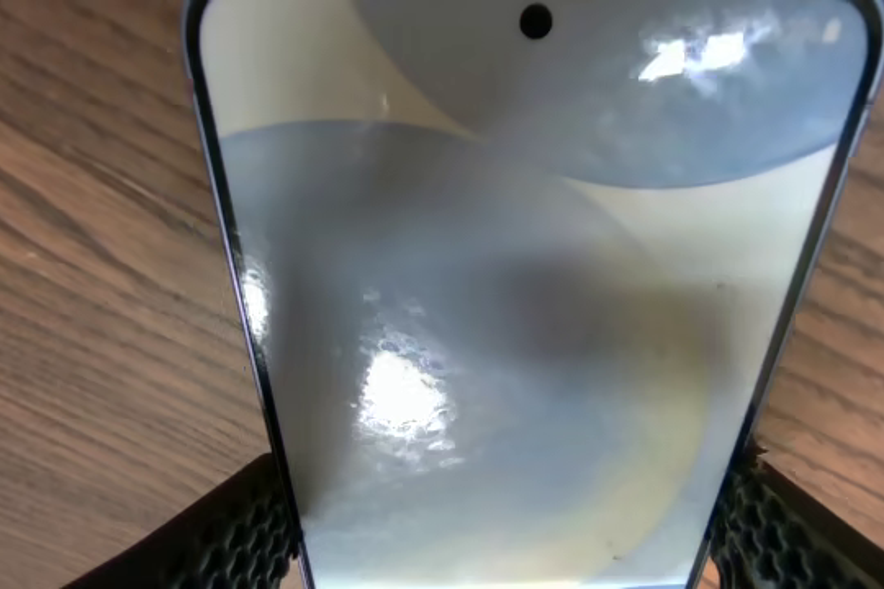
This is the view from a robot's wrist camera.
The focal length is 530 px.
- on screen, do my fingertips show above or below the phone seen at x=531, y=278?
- Below.
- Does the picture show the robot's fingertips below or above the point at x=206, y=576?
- Above.
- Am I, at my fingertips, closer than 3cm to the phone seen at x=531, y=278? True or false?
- False.
